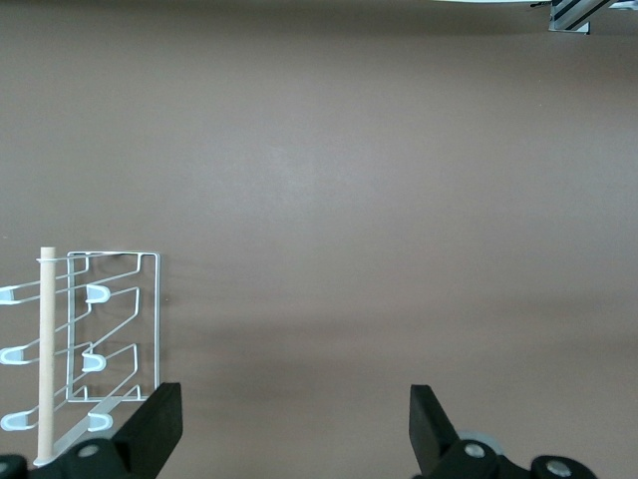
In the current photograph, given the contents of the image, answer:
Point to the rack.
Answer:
(101, 340)

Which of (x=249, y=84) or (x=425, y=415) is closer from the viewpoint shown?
(x=425, y=415)

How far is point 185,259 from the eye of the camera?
1.946 feet

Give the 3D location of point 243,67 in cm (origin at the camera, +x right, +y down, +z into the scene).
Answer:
(-11.9, -26.8, 58.4)

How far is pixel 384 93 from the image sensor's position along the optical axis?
600mm

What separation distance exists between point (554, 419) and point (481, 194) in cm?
40.2

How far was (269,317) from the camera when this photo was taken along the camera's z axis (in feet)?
1.988

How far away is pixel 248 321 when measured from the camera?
0.604 m

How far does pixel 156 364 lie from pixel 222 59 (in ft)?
1.570

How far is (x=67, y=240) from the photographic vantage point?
1.902ft

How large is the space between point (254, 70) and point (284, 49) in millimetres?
56

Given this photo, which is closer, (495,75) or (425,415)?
(425,415)

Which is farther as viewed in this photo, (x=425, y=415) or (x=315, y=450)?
(x=315, y=450)

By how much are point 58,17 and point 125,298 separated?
0.425 metres

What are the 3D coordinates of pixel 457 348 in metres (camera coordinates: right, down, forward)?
(0.220, 0.171, 0.629)

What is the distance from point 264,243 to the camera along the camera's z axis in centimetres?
60.0

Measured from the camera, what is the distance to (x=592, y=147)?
627 mm

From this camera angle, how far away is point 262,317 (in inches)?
23.83
